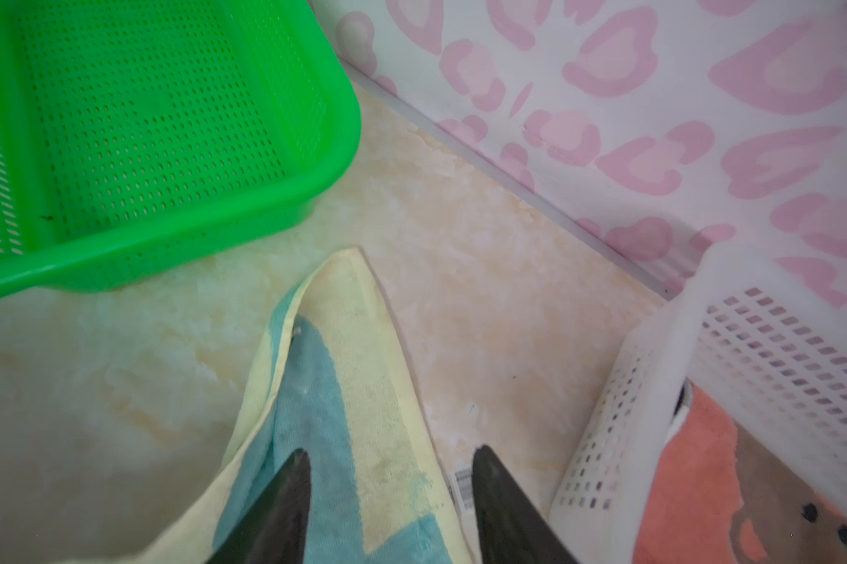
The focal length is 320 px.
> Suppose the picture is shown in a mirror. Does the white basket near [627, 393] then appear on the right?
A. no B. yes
A.
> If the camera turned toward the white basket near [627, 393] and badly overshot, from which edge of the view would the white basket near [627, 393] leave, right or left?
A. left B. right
A.
